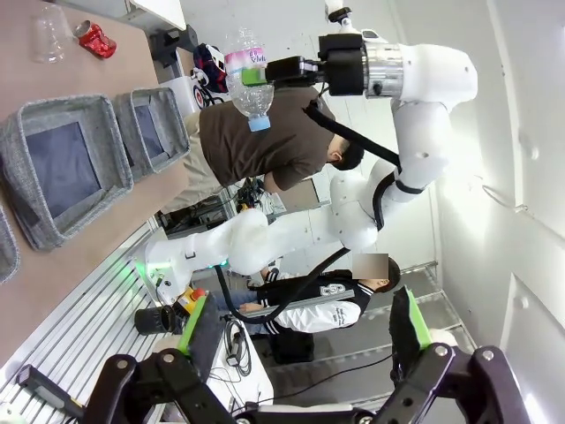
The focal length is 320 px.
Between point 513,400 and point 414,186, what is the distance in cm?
49.4

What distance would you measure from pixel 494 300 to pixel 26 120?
312.4 centimetres

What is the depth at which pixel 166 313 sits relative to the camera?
851 millimetres

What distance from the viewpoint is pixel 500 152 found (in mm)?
1887

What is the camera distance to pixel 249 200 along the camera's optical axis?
92.88 inches

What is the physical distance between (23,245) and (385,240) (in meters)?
3.881

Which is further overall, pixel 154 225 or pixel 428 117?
pixel 154 225

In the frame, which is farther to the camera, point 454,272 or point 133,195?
point 454,272

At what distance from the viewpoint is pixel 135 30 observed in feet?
2.814

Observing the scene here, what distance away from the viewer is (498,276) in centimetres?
223.0

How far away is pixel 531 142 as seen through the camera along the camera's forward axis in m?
1.502

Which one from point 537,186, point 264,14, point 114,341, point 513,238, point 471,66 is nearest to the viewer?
point 471,66

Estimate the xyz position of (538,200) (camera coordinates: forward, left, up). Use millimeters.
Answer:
(1551, -1576, 104)

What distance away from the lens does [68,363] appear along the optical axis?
53.5cm

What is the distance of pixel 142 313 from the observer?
84.1cm

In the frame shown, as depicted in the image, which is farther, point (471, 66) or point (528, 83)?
point (528, 83)

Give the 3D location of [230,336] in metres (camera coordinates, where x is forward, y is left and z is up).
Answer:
(1.208, 0.219, -0.477)

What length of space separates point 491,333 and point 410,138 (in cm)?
286.3

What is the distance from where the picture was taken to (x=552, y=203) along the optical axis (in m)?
1.406

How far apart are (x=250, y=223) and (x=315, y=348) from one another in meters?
2.772

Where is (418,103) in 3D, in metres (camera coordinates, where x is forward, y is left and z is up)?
(0.431, -0.198, 0.169)

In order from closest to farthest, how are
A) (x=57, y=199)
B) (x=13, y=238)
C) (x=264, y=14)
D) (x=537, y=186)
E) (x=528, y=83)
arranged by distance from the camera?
1. (x=13, y=238)
2. (x=57, y=199)
3. (x=528, y=83)
4. (x=537, y=186)
5. (x=264, y=14)

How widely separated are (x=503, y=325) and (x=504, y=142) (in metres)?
1.523
